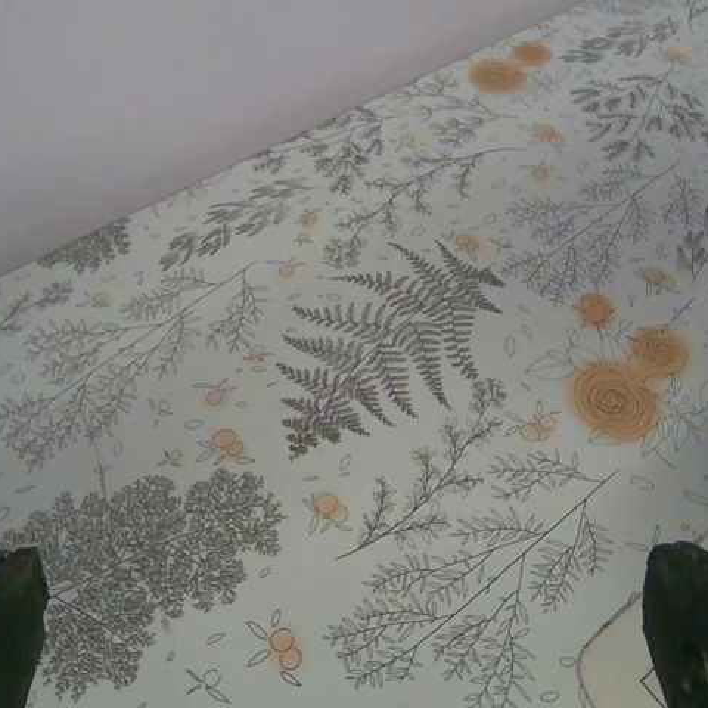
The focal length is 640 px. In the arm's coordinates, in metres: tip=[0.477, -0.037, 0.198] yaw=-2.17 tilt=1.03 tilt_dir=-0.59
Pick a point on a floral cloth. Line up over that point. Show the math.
Floral cloth: at (345, 412)
Going straight down, the gripper lands at: (351, 705)
Offset right in the image ≈ 0.000 m
Offset up in the image ≈ 0.130 m
Image right, in the arm's axes = (cos(yaw), sin(yaw)) = (cos(-2.17), sin(-2.17)) = (-0.564, -0.826)
Image up, in the arm's axes = (-sin(yaw), cos(yaw)) = (0.826, -0.564)
Move = offset right × image right + offset up × image up = 0.000 × (-0.564, -0.826) + 0.130 × (0.826, -0.564) = (0.107, -0.073) m
Goal = tip + move = (0.477, -0.037) + (0.107, -0.073) = (0.584, -0.110) m
Distance to move = √(0.107² + (-0.073)²) = 0.130 m
Already lined up (within 0.02 m)? 0.130 ≥ 0.02, so no
